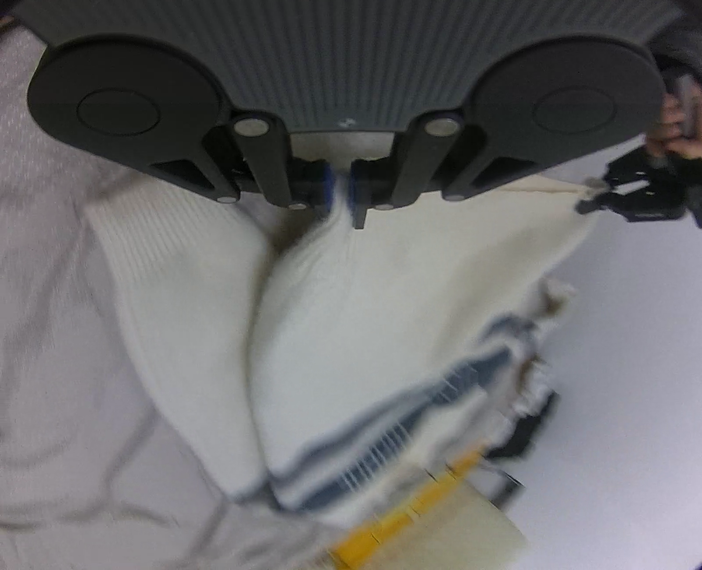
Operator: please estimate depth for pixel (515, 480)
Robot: Approx. 114.7cm
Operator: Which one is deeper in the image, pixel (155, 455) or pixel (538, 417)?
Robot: Pixel (538, 417)
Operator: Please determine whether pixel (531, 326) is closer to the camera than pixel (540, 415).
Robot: Yes
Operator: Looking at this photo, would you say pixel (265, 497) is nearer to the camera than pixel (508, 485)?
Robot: Yes
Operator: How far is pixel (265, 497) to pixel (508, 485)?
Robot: Approx. 130.6cm
